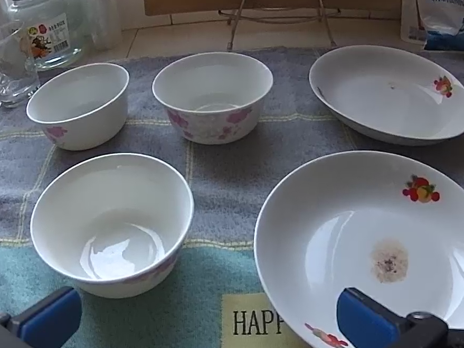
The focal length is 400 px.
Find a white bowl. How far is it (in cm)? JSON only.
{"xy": [209, 94], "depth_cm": 39.9}
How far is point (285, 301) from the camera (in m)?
0.238
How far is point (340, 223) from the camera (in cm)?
29.2
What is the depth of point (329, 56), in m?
0.416
